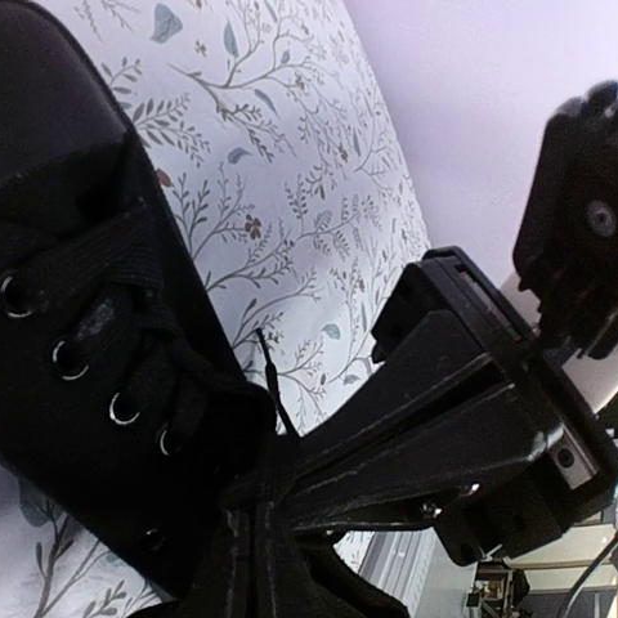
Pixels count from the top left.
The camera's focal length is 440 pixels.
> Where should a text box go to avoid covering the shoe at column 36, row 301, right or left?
Right.
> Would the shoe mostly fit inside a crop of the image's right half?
No.
